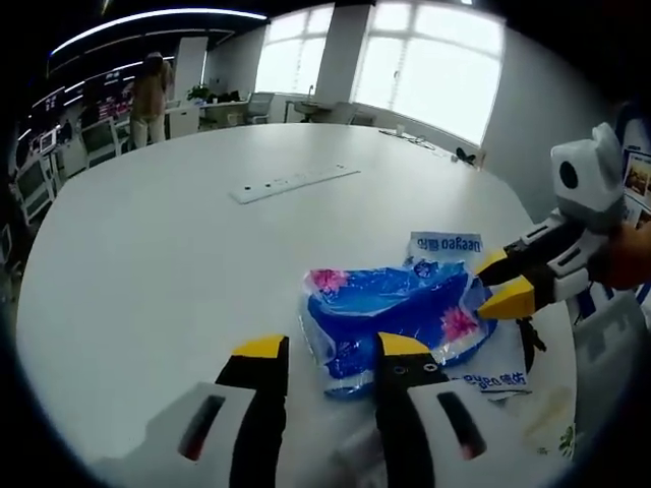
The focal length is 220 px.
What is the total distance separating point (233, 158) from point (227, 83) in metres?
5.584

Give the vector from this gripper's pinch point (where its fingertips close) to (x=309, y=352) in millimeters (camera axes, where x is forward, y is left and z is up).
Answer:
(14, 13, -28)

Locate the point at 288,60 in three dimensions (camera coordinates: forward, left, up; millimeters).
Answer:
(2667, 745, 3150)

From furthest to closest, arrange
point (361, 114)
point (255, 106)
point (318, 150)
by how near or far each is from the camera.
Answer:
1. point (255, 106)
2. point (361, 114)
3. point (318, 150)

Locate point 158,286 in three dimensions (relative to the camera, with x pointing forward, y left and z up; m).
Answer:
(0.145, 0.158, -0.040)

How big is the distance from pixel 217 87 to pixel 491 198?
6371 mm

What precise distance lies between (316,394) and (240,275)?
0.122 m

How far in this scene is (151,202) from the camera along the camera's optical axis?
0.784 ft

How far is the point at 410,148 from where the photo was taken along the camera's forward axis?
0.970 metres

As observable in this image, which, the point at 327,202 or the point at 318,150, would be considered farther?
the point at 318,150

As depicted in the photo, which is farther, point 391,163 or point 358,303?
point 391,163

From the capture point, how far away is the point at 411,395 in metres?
0.058

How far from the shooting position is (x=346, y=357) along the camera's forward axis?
0.121 meters

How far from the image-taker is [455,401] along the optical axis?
49mm

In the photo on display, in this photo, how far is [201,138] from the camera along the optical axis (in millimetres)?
551

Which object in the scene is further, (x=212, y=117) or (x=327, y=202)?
(x=212, y=117)

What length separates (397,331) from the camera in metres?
0.137

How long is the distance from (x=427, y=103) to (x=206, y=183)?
251.8 cm

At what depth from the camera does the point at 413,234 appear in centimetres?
26.6

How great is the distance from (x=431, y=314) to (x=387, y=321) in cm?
4.0

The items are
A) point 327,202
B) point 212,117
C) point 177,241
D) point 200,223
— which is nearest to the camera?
point 177,241

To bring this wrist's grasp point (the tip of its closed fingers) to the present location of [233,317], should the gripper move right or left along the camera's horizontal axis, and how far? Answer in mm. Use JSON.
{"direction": "left", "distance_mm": 73}

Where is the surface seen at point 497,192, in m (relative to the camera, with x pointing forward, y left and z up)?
(0.784, -0.805, 0.238)

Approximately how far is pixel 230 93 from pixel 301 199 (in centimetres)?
363.8

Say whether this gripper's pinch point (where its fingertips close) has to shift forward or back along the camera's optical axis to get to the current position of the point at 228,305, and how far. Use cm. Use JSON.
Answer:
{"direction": "forward", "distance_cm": 2.9}

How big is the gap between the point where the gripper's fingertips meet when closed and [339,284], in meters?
0.057

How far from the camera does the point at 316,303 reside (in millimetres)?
129
